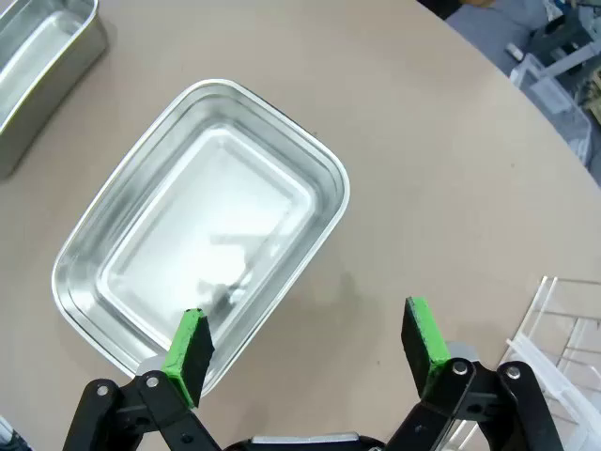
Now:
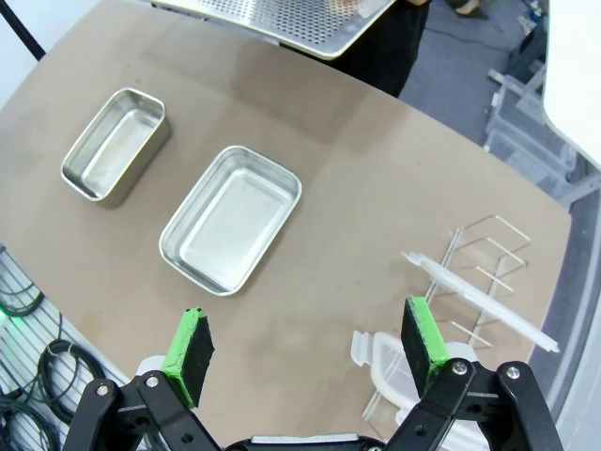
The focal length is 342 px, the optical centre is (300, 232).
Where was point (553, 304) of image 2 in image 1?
hidden
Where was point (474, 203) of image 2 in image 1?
[566, 236]
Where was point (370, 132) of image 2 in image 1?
[450, 97]
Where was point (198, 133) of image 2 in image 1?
[152, 52]
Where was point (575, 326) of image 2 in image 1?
hidden
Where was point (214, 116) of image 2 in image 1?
[185, 25]
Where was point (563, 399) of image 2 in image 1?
hidden
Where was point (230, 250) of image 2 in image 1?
[190, 285]
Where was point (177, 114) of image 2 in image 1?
[119, 18]
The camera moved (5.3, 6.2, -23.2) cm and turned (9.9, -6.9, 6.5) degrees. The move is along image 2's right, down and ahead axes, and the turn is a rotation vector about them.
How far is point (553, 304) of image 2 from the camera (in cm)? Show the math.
Same point in image 1: hidden, so can't triangulate
Depth by eye: about 134.0 cm
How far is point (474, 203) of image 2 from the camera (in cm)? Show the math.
Same point in image 1: (566, 236)
Lens distortion: too large to triangulate
Depth by eye: about 48.7 cm
